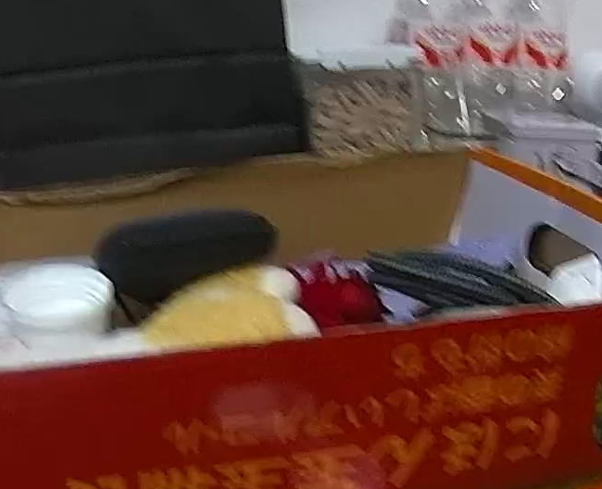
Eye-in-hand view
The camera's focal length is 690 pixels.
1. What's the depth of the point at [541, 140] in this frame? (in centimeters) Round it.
around 62cm
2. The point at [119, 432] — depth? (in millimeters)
around 174mm
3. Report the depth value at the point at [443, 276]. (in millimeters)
around 245mm
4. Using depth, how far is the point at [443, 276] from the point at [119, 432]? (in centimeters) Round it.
around 13cm
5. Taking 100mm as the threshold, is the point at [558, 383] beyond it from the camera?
yep
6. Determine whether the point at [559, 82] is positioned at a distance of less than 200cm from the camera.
yep
